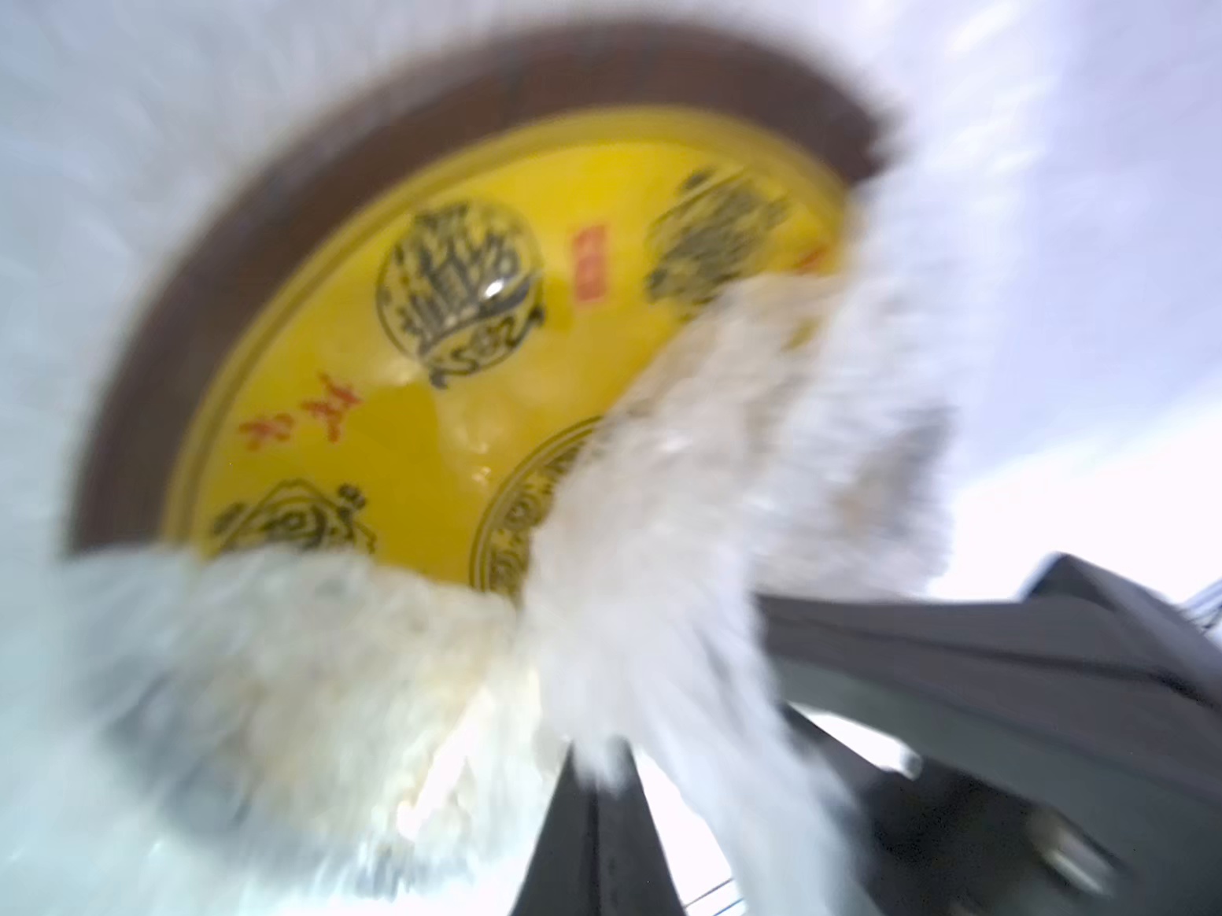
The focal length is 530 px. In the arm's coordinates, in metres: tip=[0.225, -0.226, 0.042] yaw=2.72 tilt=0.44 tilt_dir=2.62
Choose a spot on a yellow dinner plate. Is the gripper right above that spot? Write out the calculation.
Yellow dinner plate: at (434, 368)
Where the gripper would land: (555, 649)
Offset right in the image ≈ -0.016 m
Offset up in the image ≈ 0.064 m
Image right, in the arm's axes = (cos(yaw), sin(yaw)) = (cos(2.72), sin(2.72)) = (-0.912, 0.409)
Image up, in the arm's axes = (-sin(yaw), cos(yaw)) = (-0.409, -0.912)
Move = offset right * image right + offset up * image up = -0.016 * (-0.912, 0.409) + 0.064 * (-0.409, -0.912) = (-0.012, -0.065) m
New position = tip + move = (0.225, -0.226) + (-0.012, -0.065) = (0.213, -0.291) m
Length of the move = sqrt((-0.012)^2 + (-0.065)^2) = 0.066 m
Lined up (within 0.02 m)? 0.066 >= 0.02, so no
